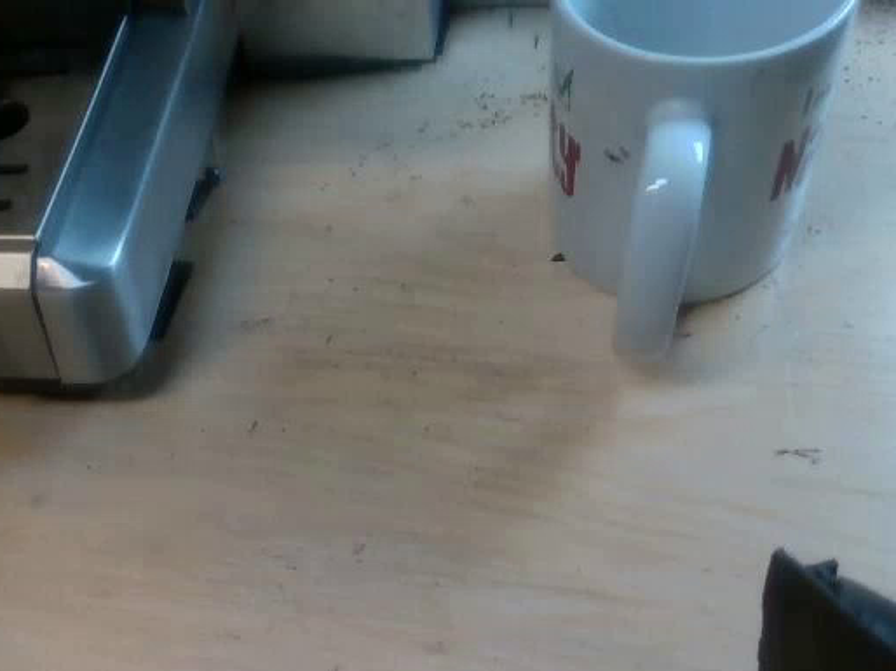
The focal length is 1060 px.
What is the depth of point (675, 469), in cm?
31.1
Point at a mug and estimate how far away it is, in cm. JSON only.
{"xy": [692, 103], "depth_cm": 27.5}
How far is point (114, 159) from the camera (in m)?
0.342
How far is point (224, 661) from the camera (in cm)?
30.0
